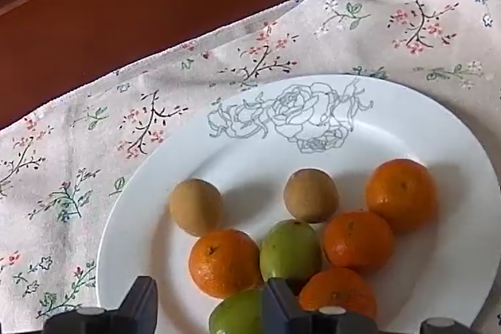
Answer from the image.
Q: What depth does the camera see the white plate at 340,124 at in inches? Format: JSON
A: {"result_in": 10.8}
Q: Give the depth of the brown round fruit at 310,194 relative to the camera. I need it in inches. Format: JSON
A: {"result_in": 8.9}
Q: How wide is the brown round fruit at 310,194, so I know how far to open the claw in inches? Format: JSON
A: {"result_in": 1.0}
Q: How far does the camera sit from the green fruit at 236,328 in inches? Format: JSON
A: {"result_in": 7.5}
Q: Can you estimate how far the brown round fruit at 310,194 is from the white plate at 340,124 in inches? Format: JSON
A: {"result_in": 2.6}
